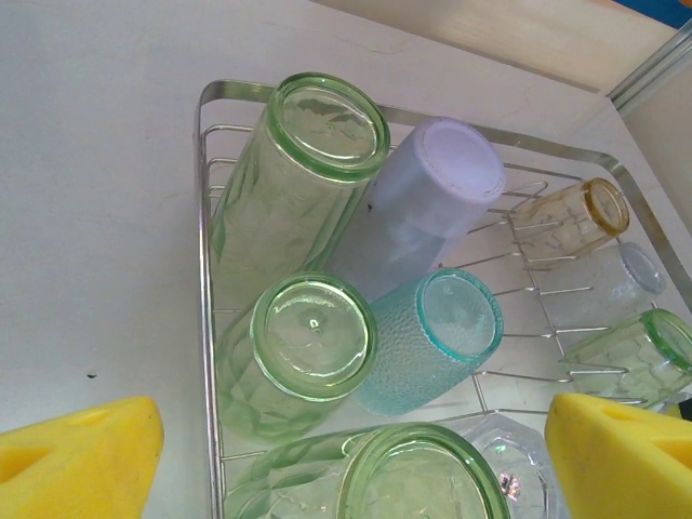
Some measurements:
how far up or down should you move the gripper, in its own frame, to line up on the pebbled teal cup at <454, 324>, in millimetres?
Down: 54 mm

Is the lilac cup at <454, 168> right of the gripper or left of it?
Right

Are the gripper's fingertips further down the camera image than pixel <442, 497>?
No

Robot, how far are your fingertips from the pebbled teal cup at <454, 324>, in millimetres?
137 mm

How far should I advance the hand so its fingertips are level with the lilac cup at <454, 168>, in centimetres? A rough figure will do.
16 cm

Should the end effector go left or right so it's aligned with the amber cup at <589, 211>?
Right

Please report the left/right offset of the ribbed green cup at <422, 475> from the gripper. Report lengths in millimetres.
Right: 22 mm

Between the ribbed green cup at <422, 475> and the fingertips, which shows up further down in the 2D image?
The ribbed green cup at <422, 475>

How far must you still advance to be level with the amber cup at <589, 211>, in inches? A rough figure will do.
11 in

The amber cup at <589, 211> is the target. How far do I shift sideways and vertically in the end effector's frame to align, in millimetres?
Right: 208 mm, then down: 50 mm

